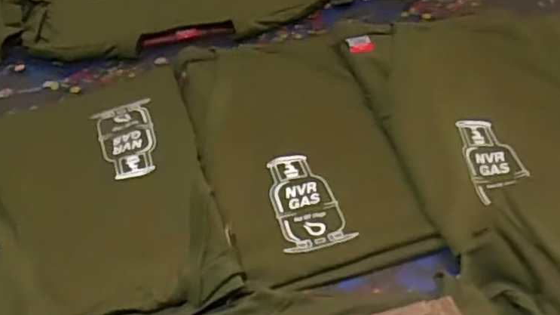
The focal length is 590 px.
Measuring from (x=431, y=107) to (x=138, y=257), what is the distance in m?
0.356

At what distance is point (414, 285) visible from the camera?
1.816 ft

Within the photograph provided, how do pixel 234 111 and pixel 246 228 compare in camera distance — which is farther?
pixel 234 111

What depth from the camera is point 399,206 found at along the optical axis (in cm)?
60.3

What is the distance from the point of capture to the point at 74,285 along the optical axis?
1.843ft

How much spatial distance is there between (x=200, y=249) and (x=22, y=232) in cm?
19.3

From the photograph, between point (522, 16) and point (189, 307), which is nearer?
point (189, 307)

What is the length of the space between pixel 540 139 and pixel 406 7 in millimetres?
305

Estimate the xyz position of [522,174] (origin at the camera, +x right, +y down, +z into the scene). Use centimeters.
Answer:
(25.3, 1.7, 63.0)

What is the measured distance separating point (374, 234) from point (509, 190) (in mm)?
149

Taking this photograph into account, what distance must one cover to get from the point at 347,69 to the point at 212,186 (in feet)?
0.761

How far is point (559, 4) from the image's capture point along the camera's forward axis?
0.847 metres

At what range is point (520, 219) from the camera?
0.582 m

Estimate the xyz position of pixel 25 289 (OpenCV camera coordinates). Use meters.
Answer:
(-0.239, 0.124, 0.553)

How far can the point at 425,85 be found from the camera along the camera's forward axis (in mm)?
687

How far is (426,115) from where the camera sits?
0.666 m

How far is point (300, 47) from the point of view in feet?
2.584

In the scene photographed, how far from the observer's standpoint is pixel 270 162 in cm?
65.3

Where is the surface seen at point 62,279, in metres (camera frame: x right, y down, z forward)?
(-0.208, 0.116, 0.566)

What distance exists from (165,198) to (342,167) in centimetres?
19.2

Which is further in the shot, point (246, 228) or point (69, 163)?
point (69, 163)

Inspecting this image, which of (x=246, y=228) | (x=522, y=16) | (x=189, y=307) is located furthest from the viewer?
(x=522, y=16)

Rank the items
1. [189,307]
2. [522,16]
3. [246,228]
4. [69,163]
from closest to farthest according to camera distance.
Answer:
[189,307] → [246,228] → [69,163] → [522,16]
